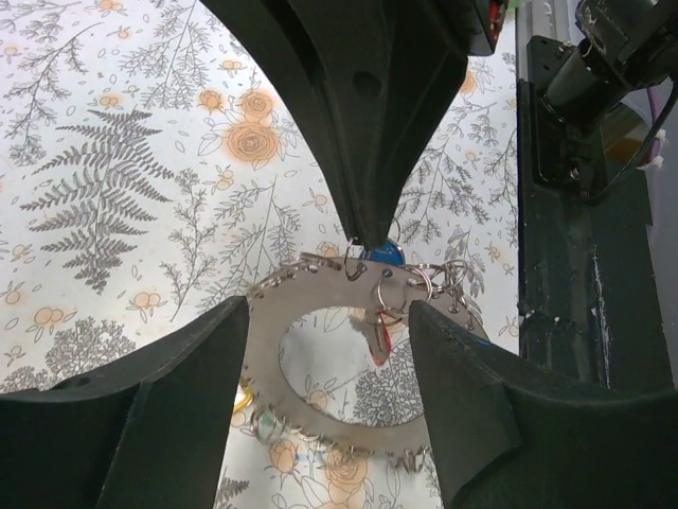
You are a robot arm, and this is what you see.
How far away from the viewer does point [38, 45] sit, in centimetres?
35.0
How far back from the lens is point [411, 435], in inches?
9.8
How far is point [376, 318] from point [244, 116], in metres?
0.237
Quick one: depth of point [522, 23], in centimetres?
46.9
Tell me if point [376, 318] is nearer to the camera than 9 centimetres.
nope
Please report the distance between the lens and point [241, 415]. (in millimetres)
258
